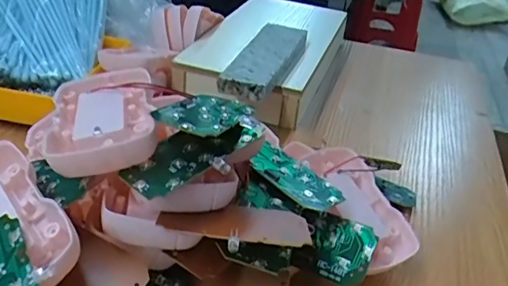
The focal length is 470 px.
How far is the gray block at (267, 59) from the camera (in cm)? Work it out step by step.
Endpoints: (300, 29), (236, 98)
Actual size ~ 9.2 cm
Size in the image = sqrt((300 - 236)**2 + (98 - 29)**2) = 94 px
Depth = focal length * actual size / size in the image = 470 * 9.2 / 94 = 46.0 cm
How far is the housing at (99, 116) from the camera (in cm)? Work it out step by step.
Endpoints: (41, 142), (157, 142)
Actual size ~ 6.3 cm
Size in the image = 157 - 41 = 116 px
Depth = focal length * actual size / size in the image = 470 * 6.3 / 116 = 25.5 cm
